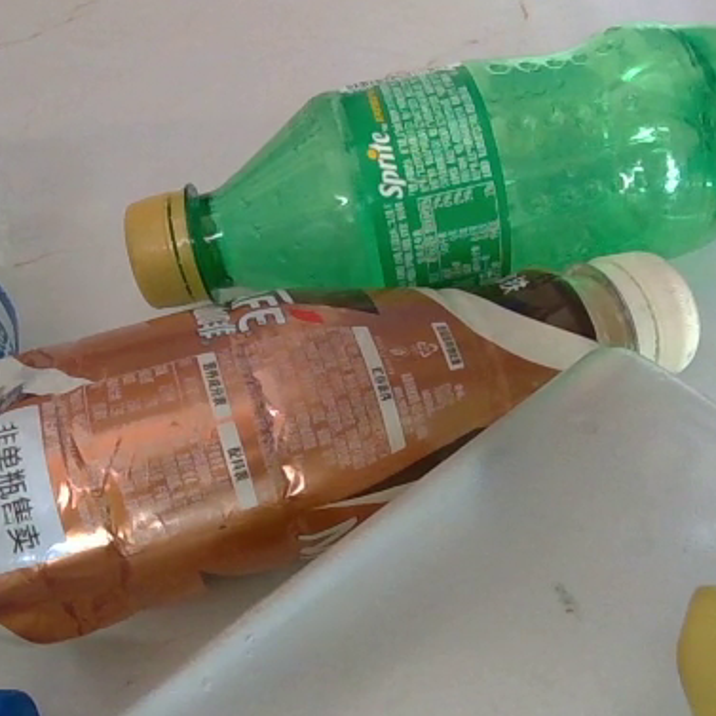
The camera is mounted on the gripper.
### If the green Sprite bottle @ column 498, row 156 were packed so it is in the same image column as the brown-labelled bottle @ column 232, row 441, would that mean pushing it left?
yes

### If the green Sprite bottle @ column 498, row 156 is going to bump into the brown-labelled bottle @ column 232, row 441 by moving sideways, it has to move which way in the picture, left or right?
left

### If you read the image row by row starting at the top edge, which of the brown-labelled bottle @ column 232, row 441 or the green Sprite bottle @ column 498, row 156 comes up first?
the green Sprite bottle

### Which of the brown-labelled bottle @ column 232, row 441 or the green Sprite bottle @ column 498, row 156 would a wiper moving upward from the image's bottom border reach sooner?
the brown-labelled bottle

